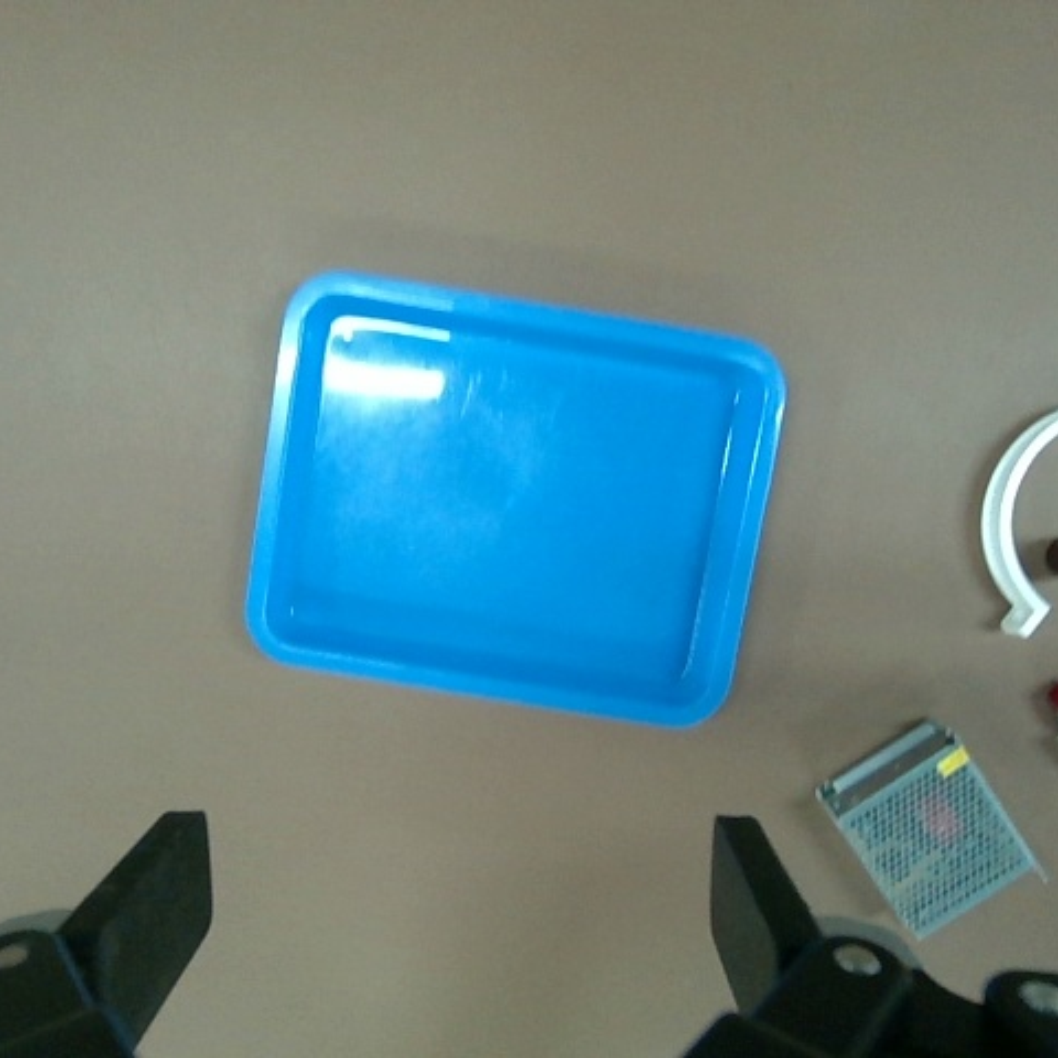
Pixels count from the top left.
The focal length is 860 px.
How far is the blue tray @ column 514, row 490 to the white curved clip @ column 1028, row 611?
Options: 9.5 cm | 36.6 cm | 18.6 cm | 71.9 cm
36.6 cm

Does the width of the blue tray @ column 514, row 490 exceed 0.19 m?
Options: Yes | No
Yes

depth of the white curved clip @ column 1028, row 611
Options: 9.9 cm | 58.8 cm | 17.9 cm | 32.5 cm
58.8 cm

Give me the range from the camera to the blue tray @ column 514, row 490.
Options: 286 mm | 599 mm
599 mm

